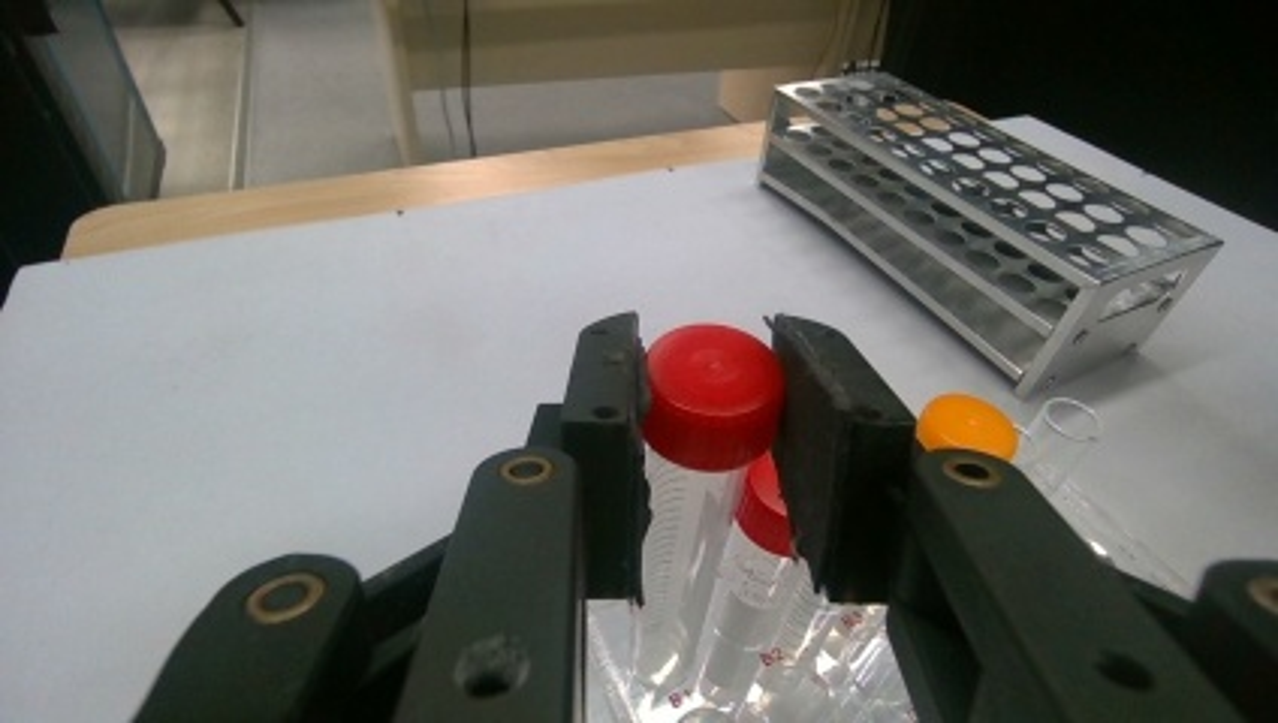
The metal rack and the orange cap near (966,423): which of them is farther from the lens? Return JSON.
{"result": "metal rack"}
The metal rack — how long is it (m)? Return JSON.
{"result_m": 0.253}
